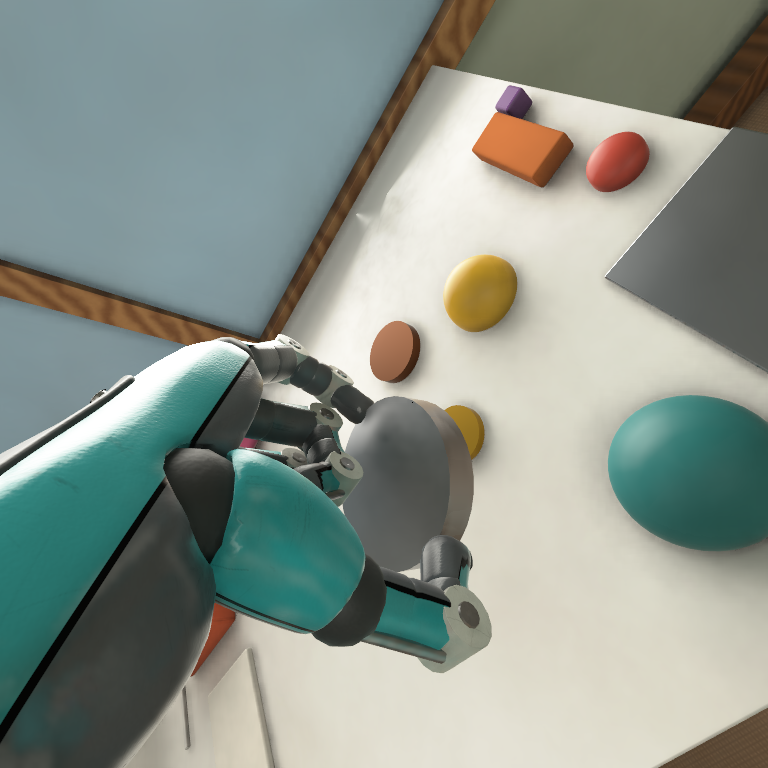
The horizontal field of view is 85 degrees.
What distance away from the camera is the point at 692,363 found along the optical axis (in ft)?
1.053

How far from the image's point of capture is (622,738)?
0.303m

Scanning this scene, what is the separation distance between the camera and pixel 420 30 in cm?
65.1

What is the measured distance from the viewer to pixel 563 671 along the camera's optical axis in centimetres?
34.0

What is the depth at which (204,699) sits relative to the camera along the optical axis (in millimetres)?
760

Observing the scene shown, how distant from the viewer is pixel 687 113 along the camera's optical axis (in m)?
1.071

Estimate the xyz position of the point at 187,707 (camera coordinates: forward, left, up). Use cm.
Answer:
(80.1, 37.5, -61.8)

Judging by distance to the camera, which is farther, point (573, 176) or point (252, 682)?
point (252, 682)

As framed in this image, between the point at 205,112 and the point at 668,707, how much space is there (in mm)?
824

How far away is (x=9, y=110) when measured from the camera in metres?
0.522

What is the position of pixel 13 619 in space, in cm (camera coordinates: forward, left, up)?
(3.6, 3.2, -2.0)

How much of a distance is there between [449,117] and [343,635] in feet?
2.266

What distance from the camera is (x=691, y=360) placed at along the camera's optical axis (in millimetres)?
322

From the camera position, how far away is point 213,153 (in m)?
0.639

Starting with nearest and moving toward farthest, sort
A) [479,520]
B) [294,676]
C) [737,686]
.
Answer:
[737,686] < [479,520] < [294,676]

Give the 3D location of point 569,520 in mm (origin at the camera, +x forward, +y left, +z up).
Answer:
(362, -160, -118)

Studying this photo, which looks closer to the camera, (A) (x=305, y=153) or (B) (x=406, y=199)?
(B) (x=406, y=199)

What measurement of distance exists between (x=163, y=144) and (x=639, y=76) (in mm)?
1017

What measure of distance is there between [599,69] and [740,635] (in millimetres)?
1066

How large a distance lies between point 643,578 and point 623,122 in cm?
41.0

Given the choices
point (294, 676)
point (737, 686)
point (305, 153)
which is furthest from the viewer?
point (305, 153)

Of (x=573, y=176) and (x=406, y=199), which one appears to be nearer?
(x=573, y=176)

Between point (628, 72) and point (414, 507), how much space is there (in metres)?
1.219
